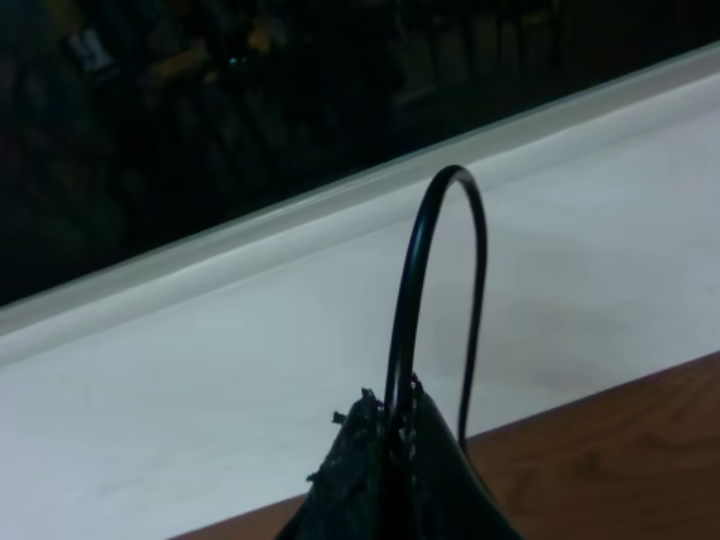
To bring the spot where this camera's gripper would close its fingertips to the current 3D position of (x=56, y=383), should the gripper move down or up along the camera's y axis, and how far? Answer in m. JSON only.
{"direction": "down", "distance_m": 0.065}

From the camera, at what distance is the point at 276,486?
0.596 meters

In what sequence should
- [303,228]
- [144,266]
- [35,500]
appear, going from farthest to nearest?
[35,500], [144,266], [303,228]

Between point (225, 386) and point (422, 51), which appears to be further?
point (422, 51)

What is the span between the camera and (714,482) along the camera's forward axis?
0.488 metres

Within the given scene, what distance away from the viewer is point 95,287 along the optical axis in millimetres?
431

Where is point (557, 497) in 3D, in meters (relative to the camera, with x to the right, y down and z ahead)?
(0.220, 0.253, 0.529)

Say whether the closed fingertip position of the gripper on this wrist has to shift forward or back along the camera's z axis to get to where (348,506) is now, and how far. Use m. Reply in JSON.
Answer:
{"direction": "back", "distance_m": 0.032}

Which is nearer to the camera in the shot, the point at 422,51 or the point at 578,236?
the point at 578,236

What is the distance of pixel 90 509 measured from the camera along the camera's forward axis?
559mm

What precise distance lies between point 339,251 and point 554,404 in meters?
0.369

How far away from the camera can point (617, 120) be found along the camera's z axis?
373mm

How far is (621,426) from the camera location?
0.559 meters

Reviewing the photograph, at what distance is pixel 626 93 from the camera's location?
1.234 ft

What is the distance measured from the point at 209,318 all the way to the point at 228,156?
432 mm

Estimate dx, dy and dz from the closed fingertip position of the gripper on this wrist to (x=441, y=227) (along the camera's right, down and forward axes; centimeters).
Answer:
(6.4, -7.0, 30.6)

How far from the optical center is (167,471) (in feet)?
1.774

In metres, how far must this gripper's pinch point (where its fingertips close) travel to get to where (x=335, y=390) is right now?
0.419

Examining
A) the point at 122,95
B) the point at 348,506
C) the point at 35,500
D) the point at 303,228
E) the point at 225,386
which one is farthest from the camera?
the point at 122,95

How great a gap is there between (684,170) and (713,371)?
303 mm

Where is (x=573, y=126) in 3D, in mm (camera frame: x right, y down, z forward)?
(168, -113, 373)

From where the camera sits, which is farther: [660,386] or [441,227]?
[660,386]

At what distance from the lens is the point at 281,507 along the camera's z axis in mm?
625

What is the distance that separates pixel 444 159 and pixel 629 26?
0.261 meters

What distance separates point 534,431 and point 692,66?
424 millimetres

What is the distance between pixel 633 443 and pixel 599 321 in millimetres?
157

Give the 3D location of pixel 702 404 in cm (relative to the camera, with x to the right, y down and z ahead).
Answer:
(40.0, 15.7, 54.5)
